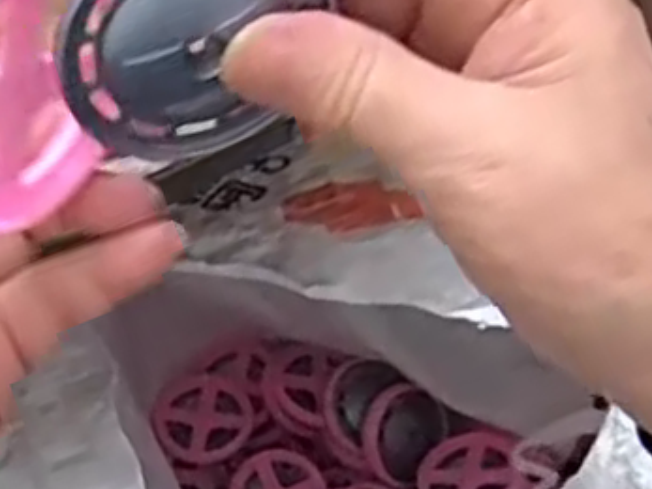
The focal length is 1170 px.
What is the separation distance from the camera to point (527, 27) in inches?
9.13

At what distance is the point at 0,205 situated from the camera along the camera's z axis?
25.2cm

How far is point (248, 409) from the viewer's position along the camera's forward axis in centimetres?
77.9

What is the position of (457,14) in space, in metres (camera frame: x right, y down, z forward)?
(0.026, -0.046, 0.241)

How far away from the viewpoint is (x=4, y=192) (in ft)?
0.825

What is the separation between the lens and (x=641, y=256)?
0.758 feet

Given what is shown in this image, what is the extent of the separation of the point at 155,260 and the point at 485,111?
88 mm

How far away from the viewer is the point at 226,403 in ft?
2.572

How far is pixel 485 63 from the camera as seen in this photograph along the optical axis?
0.237 meters

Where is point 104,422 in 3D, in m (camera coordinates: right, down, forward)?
(-0.083, 0.066, 0.428)

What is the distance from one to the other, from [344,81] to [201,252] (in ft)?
0.955

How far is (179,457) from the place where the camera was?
763 millimetres

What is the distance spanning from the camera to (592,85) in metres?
0.230

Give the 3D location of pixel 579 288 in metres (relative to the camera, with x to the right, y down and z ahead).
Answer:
(0.047, 0.008, 0.231)
